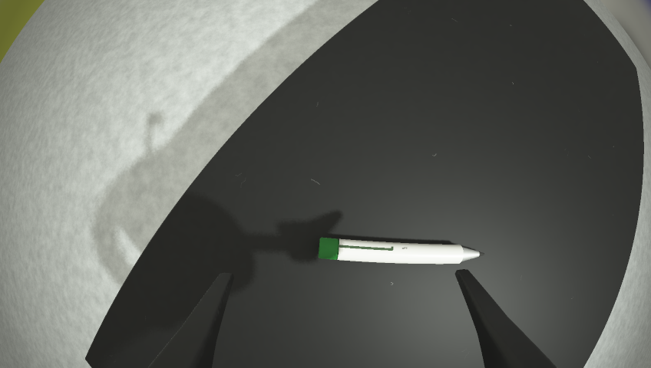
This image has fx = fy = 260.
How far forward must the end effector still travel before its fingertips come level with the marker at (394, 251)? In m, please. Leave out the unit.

0.056

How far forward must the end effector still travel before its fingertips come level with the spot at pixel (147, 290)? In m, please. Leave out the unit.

0.036

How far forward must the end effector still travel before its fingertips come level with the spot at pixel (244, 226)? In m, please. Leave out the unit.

0.078

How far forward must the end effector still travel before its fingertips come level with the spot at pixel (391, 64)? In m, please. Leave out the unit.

0.174

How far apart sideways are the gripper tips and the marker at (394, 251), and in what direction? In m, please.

right 0.039

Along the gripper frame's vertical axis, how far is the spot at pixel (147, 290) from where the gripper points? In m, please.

down 0.082

